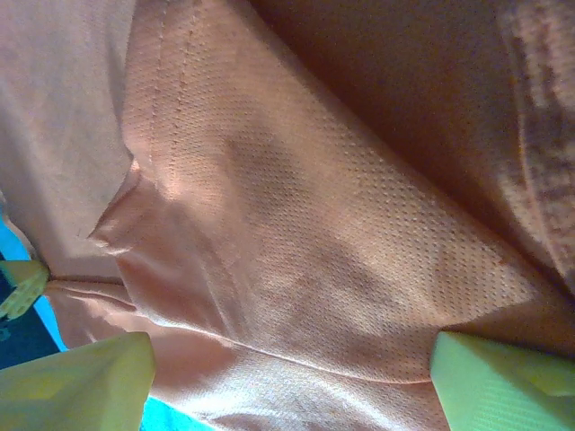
Moving straight along its axis, the tool tip reaches the level of the cloth near 315,224 after 1.9 cm.
Laterally, the cloth near 315,224 lies away from the gripper tips by 0.6 cm to the right.
In my own camera frame, to point at the cloth near 315,224 I have to go up.
